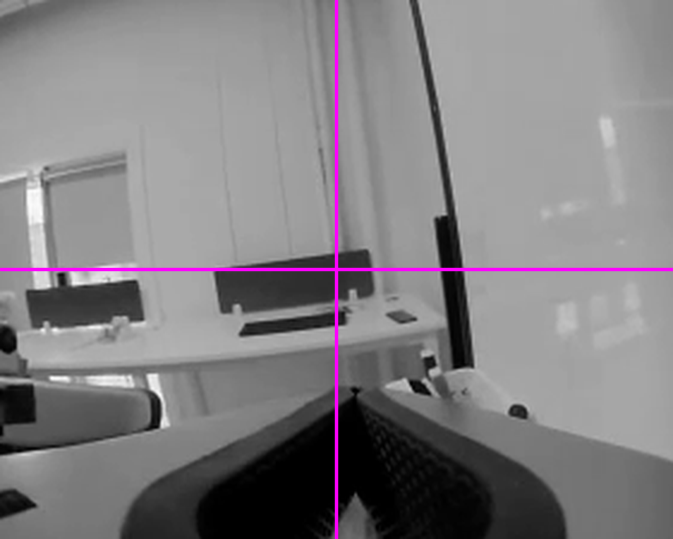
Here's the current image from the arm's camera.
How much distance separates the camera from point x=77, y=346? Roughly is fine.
1600 mm.

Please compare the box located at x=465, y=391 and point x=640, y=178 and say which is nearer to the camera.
Point x=640, y=178.

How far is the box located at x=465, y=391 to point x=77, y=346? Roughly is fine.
1875 mm.

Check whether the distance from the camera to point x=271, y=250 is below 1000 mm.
No.

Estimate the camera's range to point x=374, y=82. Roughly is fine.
1880 mm.

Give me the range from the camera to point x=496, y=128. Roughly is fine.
235 mm.

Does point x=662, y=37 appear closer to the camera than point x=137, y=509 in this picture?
No.

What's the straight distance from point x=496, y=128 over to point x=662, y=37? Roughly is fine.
150 mm.

